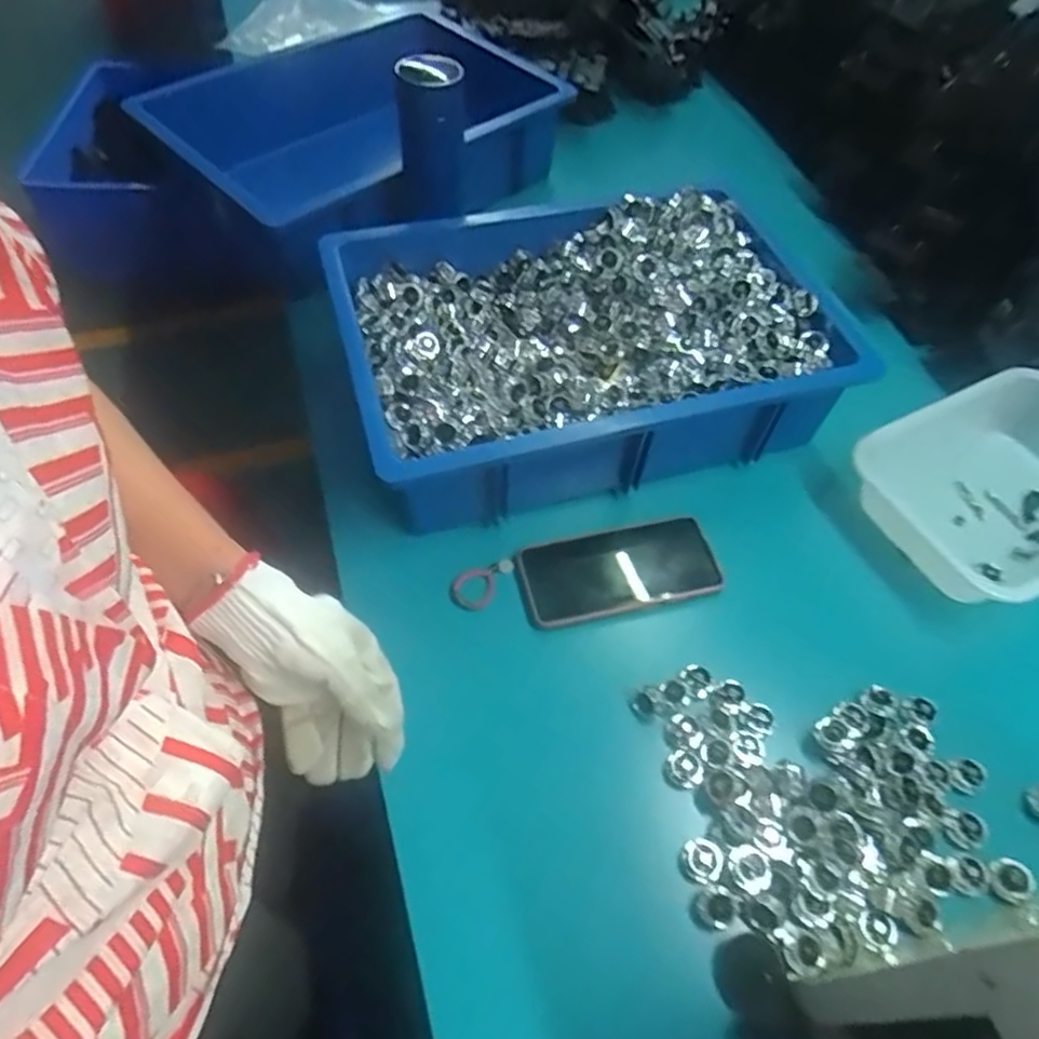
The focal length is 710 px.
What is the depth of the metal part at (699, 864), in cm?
48.4
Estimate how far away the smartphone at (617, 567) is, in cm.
61.3
